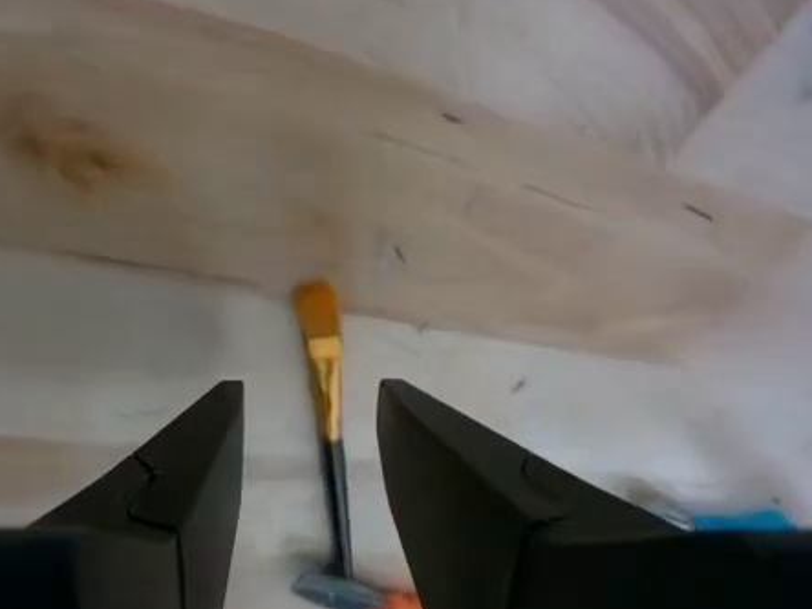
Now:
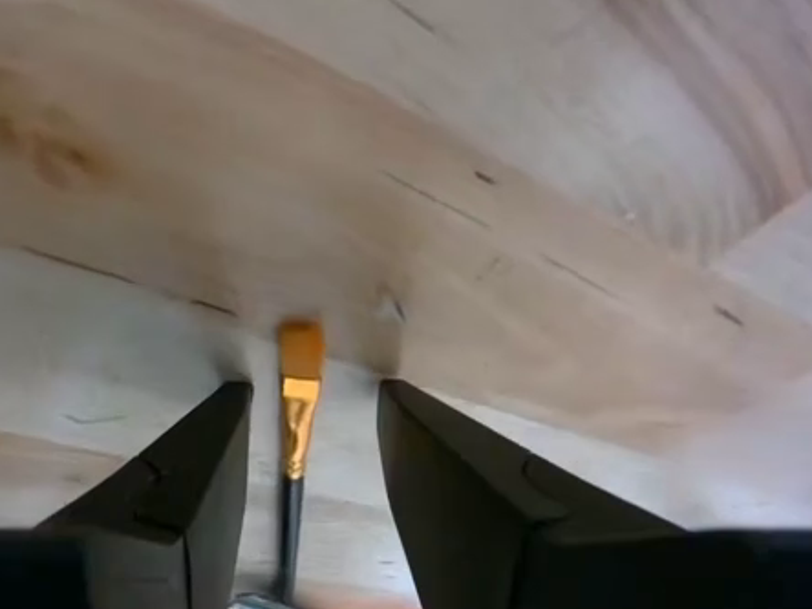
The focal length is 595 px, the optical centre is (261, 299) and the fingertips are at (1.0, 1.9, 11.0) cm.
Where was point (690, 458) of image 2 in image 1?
[695, 361]
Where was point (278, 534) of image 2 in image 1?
[328, 505]
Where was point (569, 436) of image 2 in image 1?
[577, 357]
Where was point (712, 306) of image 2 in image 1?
[682, 205]
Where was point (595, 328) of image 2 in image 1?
[581, 244]
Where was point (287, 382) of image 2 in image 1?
[311, 343]
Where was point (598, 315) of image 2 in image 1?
[581, 231]
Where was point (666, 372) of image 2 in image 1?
[655, 277]
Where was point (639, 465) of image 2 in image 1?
[647, 376]
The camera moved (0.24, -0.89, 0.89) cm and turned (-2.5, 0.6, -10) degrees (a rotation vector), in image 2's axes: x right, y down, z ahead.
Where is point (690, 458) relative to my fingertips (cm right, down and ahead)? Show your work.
In image 1: (695, 361)
Lens distortion: small
With the camera's turn undone = (695, 361) rotated by (2.5, -0.6, 10) degrees = (668, 407)
Disparity in y = 407 - 458 = -51 px
Pixels from centre = 407 - 299 = 108 px
Depth = (focal length * move down - pixels from centre * move ahead) / disparity = (595 * (-0.89) - 108 * 0.89) / (-51) = (-529.55 - 96.12) / (-51) = -625.67 / (-51) = 12.3 cm
Right of the camera = (x - centre x) * depth / focal length = (690 - 261) * 12.3 / 595 = 8.9 cm
Down from the camera = (y - centre y) * depth / focal length = (458 - 299) * 12.3 / 595 = 3.3 cm
From the fingertips = (right, down, depth) - fingertips = (8.9, 3.3, 12.3) - (1.0, 1.9, 11.0) = (7.9, 1.4, 1.3) cm
Is that point where the fingertips would close? no
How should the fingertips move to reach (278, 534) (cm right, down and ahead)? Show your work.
In image 1: (328, 505)
Lens distortion: small
With the camera's turn undone = (328, 505) rotated by (2.5, -0.6, 10) degrees = (287, 484)
Disparity in y = 484 - 534 = -50 px
Pixels from centre = 484 - 299 = 185 px
Depth = (focal length * move down - pixels from centre * move ahead) / disparity = (595 * (-0.89) - 185 * 0.89) / (-50) = (-529.55 - 164.65) / (-50) = -694.2 / (-50) = 13.9 cm
Right of the camera = (x - centre x) * depth / focal length = (278 - 261) * 13.9 / 595 = 0.4 cm
Down from the camera = (y - centre y) * depth / focal length = (534 - 299) * 13.9 / 595 = 5.5 cm
From the fingertips = (right, down, depth) - fingertips = (0.4, 5.5, 13.9) - (1.0, 1.9, 11.0) = (-0.6, 3.6, 2.9) cm
Is that point where the fingertips would close? no
